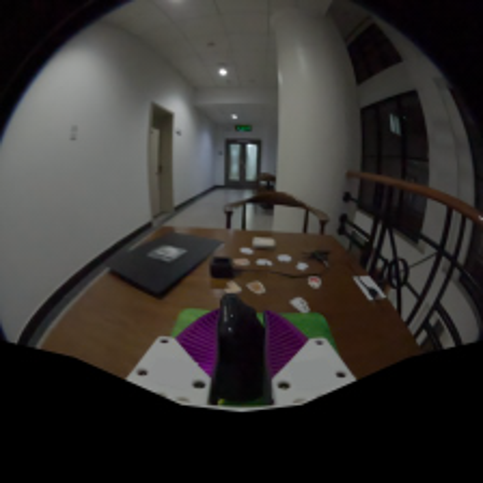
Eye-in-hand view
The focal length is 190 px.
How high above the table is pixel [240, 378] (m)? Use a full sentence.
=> Pixel [240, 378] is 0.104 meters above the table.
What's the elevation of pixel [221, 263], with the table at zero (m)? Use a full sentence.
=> Pixel [221, 263] is 0.029 meters above the table.
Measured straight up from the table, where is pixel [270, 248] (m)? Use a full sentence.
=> Pixel [270, 248] is 0.000 meters above the table.
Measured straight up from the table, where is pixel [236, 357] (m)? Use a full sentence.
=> Relative to the table, the height of pixel [236, 357] is 0.125 meters.
